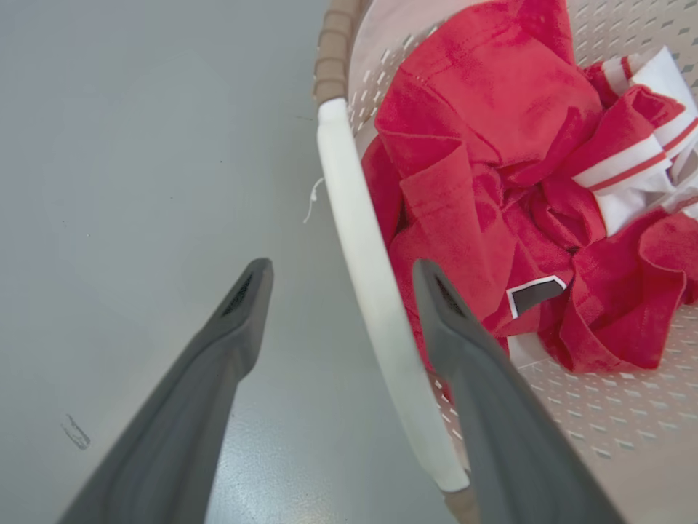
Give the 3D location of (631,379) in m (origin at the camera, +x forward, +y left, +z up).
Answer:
(0.185, -0.143, -0.060)

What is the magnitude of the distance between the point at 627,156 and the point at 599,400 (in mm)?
118

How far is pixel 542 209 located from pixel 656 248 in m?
0.057

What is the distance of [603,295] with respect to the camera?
0.628ft

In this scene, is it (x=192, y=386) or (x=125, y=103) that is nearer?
(x=192, y=386)

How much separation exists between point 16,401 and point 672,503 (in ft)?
1.092

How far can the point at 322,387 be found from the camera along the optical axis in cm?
23.3

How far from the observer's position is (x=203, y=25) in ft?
0.753

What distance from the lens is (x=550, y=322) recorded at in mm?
203

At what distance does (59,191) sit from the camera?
0.214m

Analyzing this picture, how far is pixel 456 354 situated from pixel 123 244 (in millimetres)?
220

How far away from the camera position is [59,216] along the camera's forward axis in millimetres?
213

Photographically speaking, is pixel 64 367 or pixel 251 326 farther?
pixel 64 367

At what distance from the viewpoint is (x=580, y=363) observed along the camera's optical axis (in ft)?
0.640

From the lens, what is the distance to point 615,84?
0.580ft

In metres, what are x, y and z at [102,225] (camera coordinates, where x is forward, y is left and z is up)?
(0.217, 0.158, 0.023)
